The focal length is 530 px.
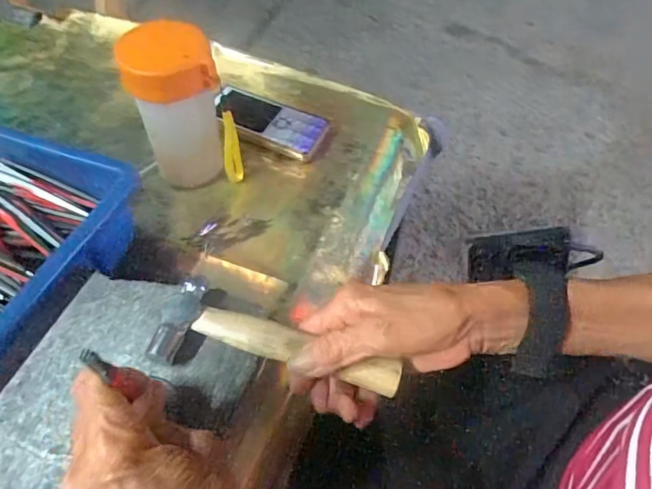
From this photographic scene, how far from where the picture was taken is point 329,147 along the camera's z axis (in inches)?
20.35

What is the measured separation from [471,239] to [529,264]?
0.15m

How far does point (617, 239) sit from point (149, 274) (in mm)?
1233

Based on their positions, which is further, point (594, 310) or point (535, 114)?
point (535, 114)

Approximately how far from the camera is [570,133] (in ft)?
4.79

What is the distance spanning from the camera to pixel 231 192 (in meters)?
0.49

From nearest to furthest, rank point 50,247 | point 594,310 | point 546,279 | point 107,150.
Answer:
1. point 594,310
2. point 50,247
3. point 107,150
4. point 546,279

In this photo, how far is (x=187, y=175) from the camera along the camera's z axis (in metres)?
0.48

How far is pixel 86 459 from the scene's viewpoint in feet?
0.66

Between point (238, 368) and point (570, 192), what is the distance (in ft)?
4.04

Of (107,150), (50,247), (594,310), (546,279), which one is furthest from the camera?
(546,279)

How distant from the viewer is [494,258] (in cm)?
119.8

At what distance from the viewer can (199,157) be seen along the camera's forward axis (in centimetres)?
46.7

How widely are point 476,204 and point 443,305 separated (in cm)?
101.9

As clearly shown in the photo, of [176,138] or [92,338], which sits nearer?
[92,338]

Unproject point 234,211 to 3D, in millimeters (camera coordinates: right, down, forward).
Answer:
(-83, -30, 475)

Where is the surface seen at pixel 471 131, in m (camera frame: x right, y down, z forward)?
(0.397, -0.311, 1.439)

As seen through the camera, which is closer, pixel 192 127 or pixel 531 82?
pixel 192 127

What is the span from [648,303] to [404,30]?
4.864 feet

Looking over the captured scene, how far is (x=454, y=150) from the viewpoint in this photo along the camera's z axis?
1.34 metres

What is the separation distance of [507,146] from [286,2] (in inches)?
28.78

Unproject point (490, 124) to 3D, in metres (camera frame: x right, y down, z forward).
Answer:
(0.459, -0.335, 1.472)

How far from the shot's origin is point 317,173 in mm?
504
